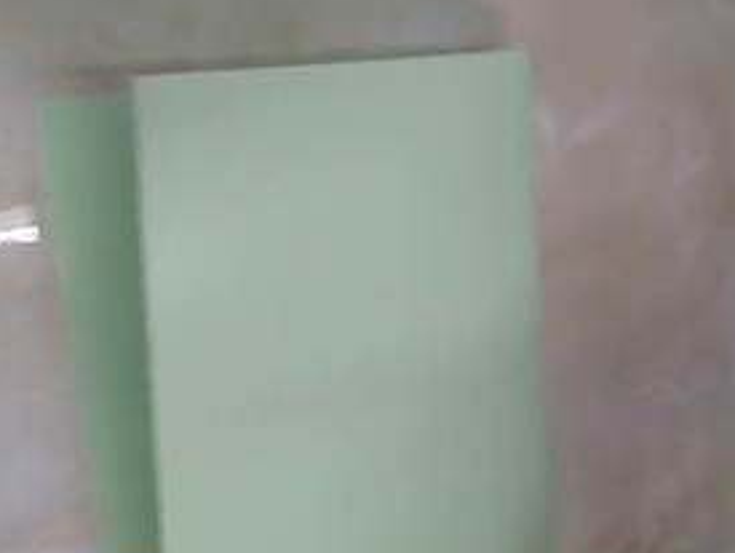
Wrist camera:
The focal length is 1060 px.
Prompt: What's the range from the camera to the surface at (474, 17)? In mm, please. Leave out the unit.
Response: 203

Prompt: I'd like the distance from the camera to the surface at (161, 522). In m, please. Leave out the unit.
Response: 0.174

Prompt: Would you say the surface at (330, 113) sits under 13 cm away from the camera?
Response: nope

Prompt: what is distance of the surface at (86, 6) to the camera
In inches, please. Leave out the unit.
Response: 6.2

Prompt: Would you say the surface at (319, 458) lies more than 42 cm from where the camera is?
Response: nope

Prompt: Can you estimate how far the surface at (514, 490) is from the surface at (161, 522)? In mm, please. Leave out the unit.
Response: 77

